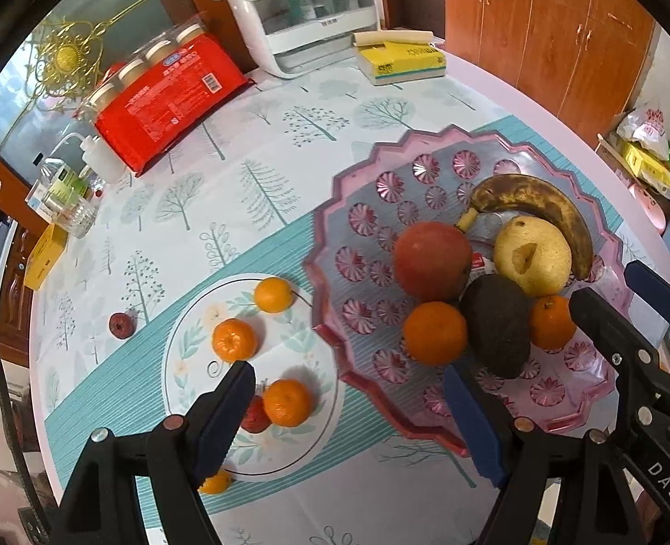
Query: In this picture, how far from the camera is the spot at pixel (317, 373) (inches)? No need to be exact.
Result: 9 in.
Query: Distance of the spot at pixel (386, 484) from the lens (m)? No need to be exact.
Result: 0.18 m.
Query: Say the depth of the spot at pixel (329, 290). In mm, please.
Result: 193 mm.
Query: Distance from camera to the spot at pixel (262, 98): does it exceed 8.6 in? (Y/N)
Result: Y.
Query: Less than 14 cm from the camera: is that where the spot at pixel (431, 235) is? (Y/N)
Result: N.
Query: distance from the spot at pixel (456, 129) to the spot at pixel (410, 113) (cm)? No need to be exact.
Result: 15 cm.
